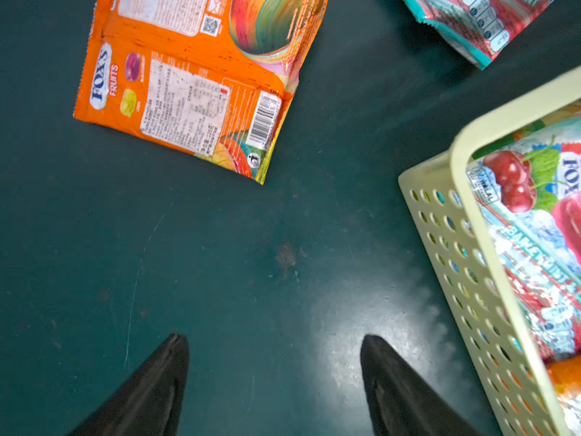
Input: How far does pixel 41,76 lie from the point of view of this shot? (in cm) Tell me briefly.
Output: 18.4 centimetres from the camera.
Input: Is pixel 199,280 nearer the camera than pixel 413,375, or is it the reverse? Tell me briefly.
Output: Pixel 413,375 is in front.
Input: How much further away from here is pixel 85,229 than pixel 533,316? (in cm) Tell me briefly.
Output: Around 3.3 centimetres deeper.
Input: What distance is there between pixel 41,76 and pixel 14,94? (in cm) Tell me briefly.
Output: roughly 2.8 centimetres
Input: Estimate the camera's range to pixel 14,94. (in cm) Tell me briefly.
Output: It's roughly 18.5 centimetres from the lens.
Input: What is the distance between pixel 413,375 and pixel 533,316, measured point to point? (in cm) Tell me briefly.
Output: Looks like 13.8 centimetres.
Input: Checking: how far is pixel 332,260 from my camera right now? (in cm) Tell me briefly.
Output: Close to 19.3 centimetres.
